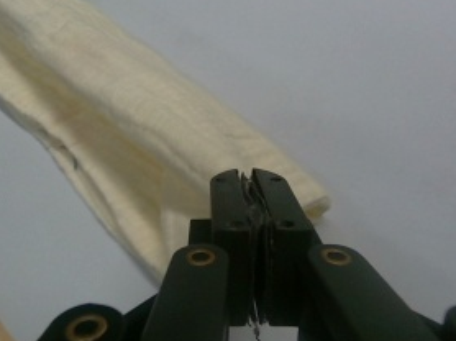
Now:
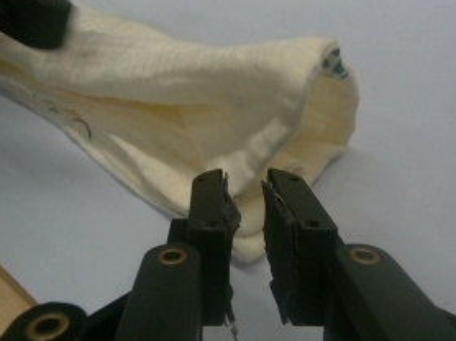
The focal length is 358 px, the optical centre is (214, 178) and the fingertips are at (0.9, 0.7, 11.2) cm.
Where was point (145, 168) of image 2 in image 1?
[120, 216]
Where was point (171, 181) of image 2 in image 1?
[142, 234]
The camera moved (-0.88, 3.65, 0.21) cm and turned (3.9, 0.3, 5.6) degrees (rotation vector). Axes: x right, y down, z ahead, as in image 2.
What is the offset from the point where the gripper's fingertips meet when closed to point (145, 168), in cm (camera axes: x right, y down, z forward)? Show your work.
Match in image 1: (120, 216)
Lens distortion: small
Without the rotation = (120, 216) rotated by (-3.9, -0.3, -5.6) degrees = (122, 250)
Parallax in y = 250 − 168 = 82 px
Pixels from centre = 250 − 178 = 72 px
Depth = (focal length × move down − pixels from centre × move ahead) / parallax = (358 × 3.65 − 72 × 0.21) / 82 = (1306.7 − 15.12) / 82 = 1291.58 / 82 = 15.8 cm
Right of the camera = (x − centre x) × depth / focal length = (145 − 214) × 15.8 / 358 = -3.0 cm
Down from the camera = (y − centre y) × depth / focal length = (168 − 178) × 15.8 / 358 = -0.4 cm
Offset = (right, down, depth) − fingertips = (-3.0, -0.4, 15.8) − (0.9, 0.7, 11.2) = (-3.9, -1.1, 4.6) cm
Would closing now pinch that exact spot? no
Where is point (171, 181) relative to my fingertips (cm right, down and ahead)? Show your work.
Match in image 1: (142, 234)
Lens distortion: small
Without the rotation = (142, 234) rotated by (-3.9, -0.3, -5.6) degrees = (146, 266)
Parallax in y = 266 − 181 = 85 px
Pixels from centre = 266 − 178 = 88 px
Depth = (focal length × move down − pixels from centre × move ahead) / parallax = (358 × 3.65 − 88 × 0.21) / 85 = (1306.7 − 18.48) / 85 = 1288.22 / 85 = 15.2 cm
Right of the camera = (x − centre x) × depth / focal length = (171 − 214) × 15.2 / 358 = -1.8 cm
Down from the camera = (y − centre y) × depth / focal length = (181 − 178) × 15.2 / 358 = 0.1 cm
Offset = (right, down, depth) − fingertips = (-1.8, 0.1, 15.2) − (0.9, 0.7, 11.2) = (-2.7, -0.6, 4.0) cm
Would closing now pinch that exact spot? no
